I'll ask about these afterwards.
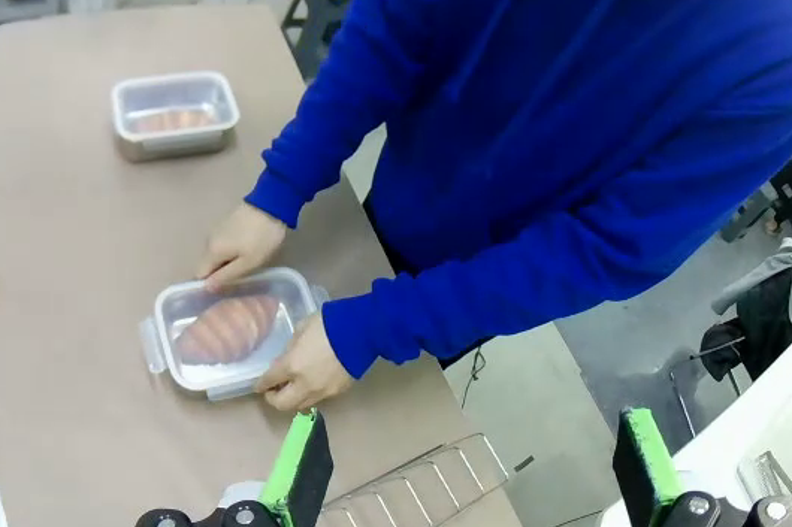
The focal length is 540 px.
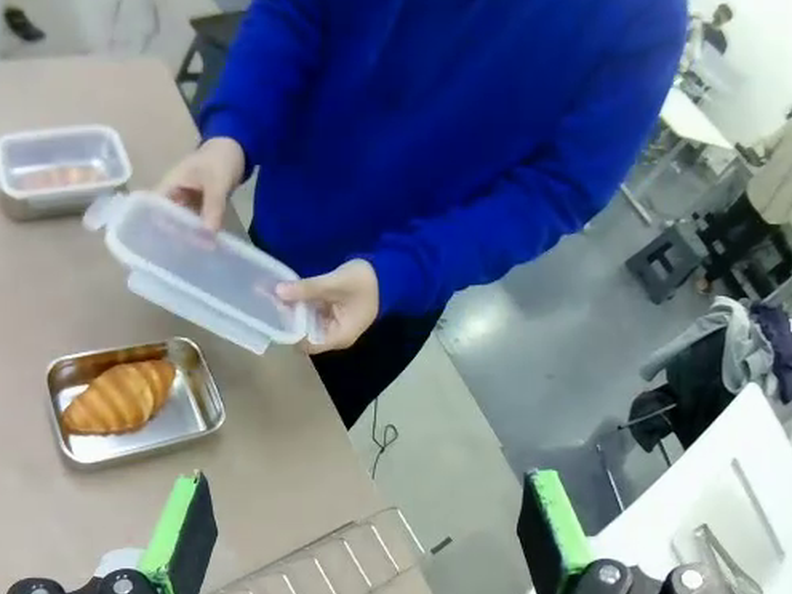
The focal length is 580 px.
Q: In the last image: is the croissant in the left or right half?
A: left
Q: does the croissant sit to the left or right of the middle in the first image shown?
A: left
